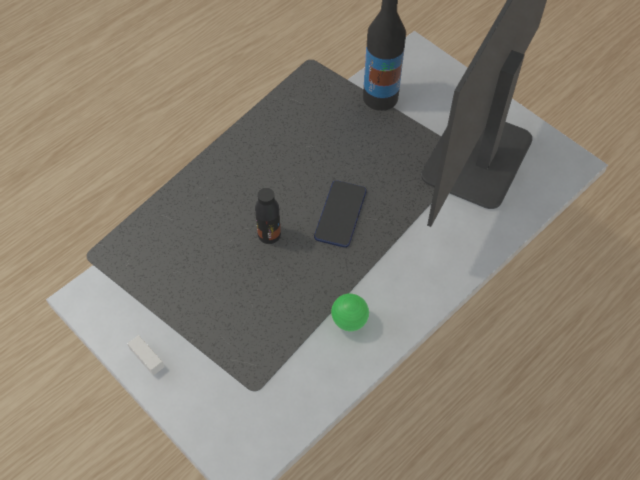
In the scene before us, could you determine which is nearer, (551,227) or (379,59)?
(379,59)

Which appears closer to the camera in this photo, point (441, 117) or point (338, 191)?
point (338, 191)

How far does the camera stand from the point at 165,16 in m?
2.911

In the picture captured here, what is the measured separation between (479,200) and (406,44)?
1.478 ft

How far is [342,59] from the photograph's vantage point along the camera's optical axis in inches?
110.48

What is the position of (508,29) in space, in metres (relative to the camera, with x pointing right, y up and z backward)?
(0.305, 0.341, -1.371)

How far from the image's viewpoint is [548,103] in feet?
8.882

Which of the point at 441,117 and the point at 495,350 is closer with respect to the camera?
the point at 441,117

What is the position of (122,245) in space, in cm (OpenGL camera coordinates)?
(-37.3, -1.0, -160.0)

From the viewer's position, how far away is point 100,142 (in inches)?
102.82

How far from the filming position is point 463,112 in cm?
129.2

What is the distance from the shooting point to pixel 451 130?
125.8cm

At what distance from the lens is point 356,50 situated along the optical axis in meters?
2.829

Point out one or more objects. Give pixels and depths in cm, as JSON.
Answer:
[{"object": "ball", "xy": [350, 312], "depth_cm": 145.8}, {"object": "phone", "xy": [340, 214], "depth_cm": 163.0}]

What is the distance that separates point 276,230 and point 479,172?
1.409ft

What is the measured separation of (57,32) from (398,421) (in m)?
1.751

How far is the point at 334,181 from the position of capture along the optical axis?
1.673 m

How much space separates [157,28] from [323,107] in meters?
1.304
